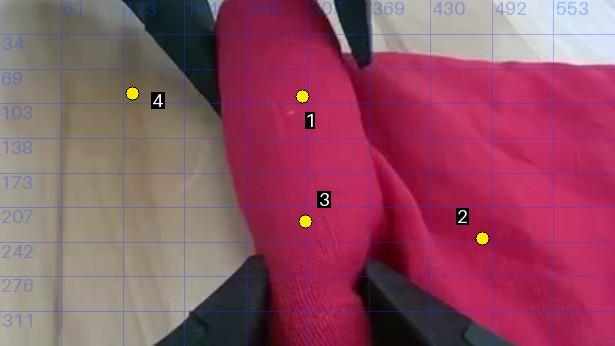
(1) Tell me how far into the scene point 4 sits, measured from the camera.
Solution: 5.9in
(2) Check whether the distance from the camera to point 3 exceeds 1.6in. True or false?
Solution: True
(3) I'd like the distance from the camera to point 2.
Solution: 4.8in
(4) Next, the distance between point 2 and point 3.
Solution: 2.0in
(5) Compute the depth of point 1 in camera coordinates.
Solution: 4.7in
